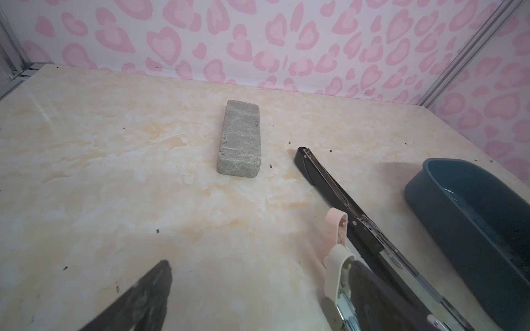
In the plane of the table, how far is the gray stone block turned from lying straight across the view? 87 degrees
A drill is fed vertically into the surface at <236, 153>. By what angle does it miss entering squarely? 1 degree
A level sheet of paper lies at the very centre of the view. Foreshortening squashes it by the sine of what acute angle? 45 degrees
